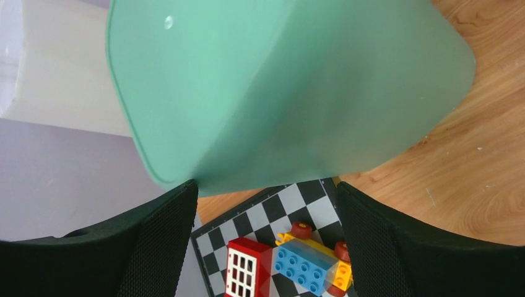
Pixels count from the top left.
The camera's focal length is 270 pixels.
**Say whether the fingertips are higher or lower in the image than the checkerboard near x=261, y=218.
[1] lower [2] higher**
2

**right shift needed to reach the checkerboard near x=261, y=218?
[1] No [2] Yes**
1

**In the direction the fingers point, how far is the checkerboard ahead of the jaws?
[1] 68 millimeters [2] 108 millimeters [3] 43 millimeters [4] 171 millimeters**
2

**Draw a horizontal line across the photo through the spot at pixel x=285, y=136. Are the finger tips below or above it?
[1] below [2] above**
1

